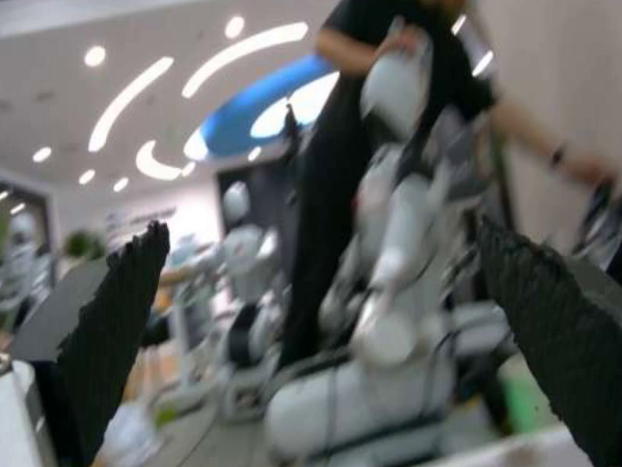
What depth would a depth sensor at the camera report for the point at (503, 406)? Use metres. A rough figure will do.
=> roughly 1.2 meters
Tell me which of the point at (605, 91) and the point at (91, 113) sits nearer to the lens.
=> the point at (605, 91)
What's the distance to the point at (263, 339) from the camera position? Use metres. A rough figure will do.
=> roughly 2.2 meters
